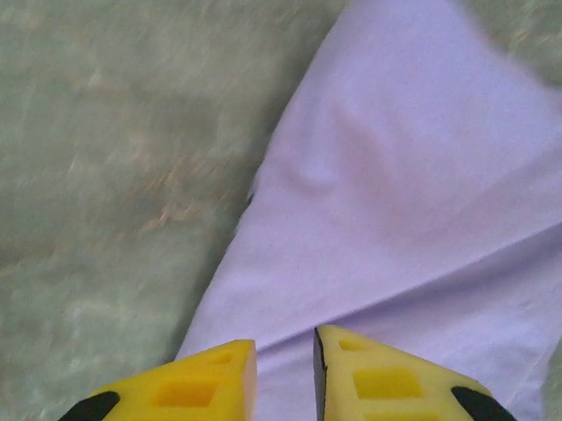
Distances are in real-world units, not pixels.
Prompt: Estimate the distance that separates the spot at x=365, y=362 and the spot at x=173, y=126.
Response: 5.6 in

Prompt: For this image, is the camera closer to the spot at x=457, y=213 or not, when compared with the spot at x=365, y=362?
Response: nope

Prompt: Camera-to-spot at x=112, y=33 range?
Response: 6.4 in

